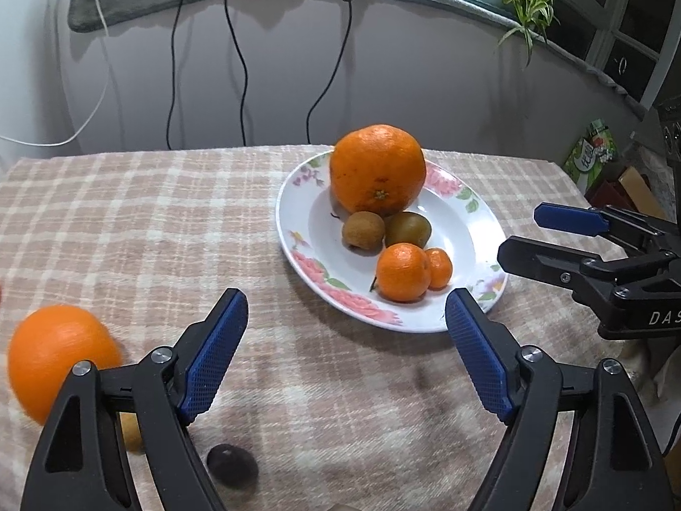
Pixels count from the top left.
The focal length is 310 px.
**Question:** Were this image turned on its side clockwise, would the dark round fruit near [221, 458] be shown below or above the large orange near [376, 163]?
A. below B. above
**Answer:** B. above

**Question:** In image pixel coordinates, with x growing rightward, does the dark round fruit near [221, 458] have a larger x value than the large orange near [376, 163]?
A. no B. yes
**Answer:** A. no

**Question:** Would the dark round fruit near [221, 458] need a longer hook than the large orange near [376, 163] to pull it in to the camera?
A. yes B. no
**Answer:** B. no

**Question:** Suppose the large orange near [376, 163] and the dark round fruit near [221, 458] traded spots. Would the large orange near [376, 163] then be nearer the camera than the dark round fruit near [221, 458]?
A. no B. yes
**Answer:** B. yes

